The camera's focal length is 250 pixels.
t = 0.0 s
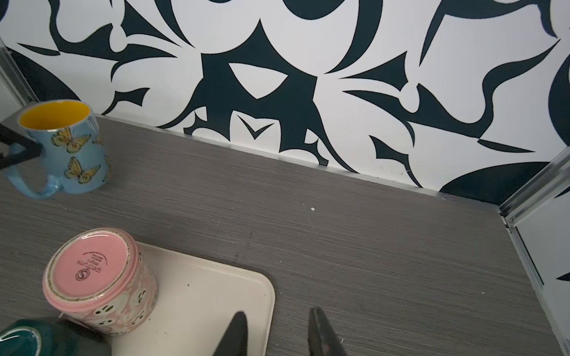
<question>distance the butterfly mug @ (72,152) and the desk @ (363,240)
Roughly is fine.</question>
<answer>48 cm.</answer>
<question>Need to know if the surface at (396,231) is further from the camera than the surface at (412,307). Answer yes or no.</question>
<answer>Yes.</answer>
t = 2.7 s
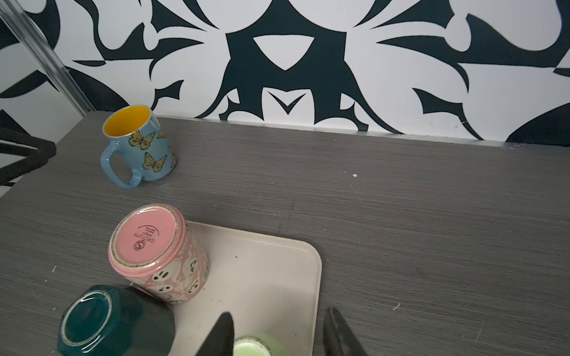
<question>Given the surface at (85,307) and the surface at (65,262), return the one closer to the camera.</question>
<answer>The surface at (85,307).</answer>
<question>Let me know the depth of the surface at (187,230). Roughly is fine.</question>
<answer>30 cm.</answer>
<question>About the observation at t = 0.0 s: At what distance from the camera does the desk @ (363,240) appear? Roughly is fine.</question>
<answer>46 cm.</answer>
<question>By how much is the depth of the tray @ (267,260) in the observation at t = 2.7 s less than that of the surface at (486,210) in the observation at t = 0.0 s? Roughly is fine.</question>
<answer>17 cm.</answer>
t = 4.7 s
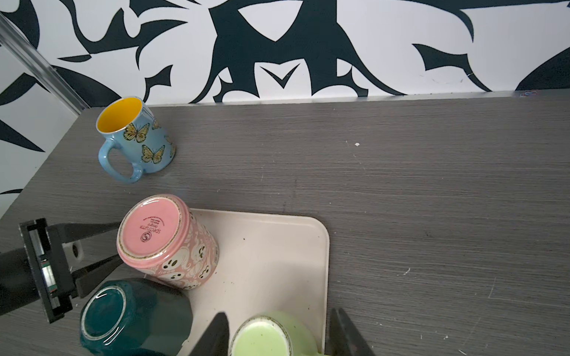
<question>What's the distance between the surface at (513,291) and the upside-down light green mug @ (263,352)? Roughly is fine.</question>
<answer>30 cm.</answer>
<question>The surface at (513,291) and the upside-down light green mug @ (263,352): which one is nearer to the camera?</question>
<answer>The upside-down light green mug @ (263,352).</answer>
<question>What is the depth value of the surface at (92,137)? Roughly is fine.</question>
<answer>59 cm.</answer>
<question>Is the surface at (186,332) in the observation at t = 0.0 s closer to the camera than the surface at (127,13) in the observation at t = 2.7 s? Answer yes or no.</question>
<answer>Yes.</answer>
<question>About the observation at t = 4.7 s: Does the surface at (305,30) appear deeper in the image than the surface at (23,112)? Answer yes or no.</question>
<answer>No.</answer>
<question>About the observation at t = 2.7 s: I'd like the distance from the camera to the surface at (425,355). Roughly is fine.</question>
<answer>30 cm.</answer>
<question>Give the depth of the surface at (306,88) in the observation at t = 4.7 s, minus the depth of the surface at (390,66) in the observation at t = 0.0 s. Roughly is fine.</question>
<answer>11 cm.</answer>
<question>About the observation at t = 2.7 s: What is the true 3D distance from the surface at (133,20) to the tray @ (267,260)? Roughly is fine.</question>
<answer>52 cm.</answer>
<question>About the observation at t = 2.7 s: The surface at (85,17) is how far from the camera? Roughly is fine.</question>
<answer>52 cm.</answer>
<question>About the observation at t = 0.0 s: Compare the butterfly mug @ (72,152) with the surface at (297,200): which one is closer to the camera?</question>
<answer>The butterfly mug @ (72,152).</answer>
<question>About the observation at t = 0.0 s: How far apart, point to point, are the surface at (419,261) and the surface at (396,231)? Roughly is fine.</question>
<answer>6 cm.</answer>
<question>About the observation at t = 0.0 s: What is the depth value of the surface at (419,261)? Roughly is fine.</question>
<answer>45 cm.</answer>
